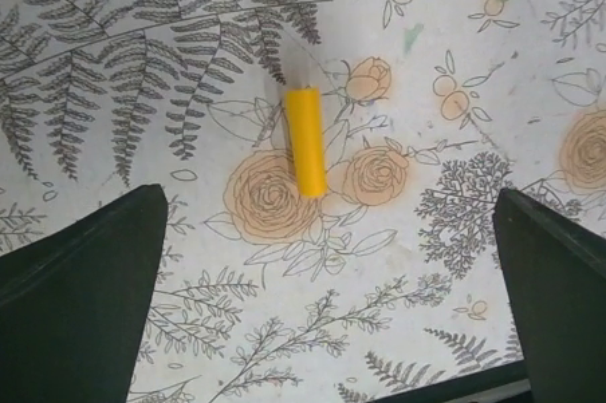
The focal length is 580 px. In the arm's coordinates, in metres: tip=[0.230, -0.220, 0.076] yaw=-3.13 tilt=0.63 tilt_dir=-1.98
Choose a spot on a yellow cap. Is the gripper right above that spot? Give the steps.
Yellow cap: at (303, 101)
Where the gripper would land: (284, 127)
Offset right in the image ≈ 0.006 m
Offset up in the image ≈ 0.010 m
Image right, in the arm's axes = (cos(yaw), sin(yaw)) = (cos(-3.13), sin(-3.13)) = (-1.000, -0.012)
Image up, in the arm's axes = (-sin(yaw), cos(yaw)) = (0.012, -1.000)
Move = offset right * image right + offset up * image up = 0.006 * (-1.000, -0.012) + 0.010 * (0.012, -1.000) = (-0.006, -0.010) m
Goal = tip + move = (0.230, -0.220) + (-0.006, -0.010) = (0.224, -0.230) m
Distance to move = sqrt((-0.006)^2 + (-0.010)^2) = 0.012 m
Lined up (within 0.02 m)? 0.012 < 0.02, so yes
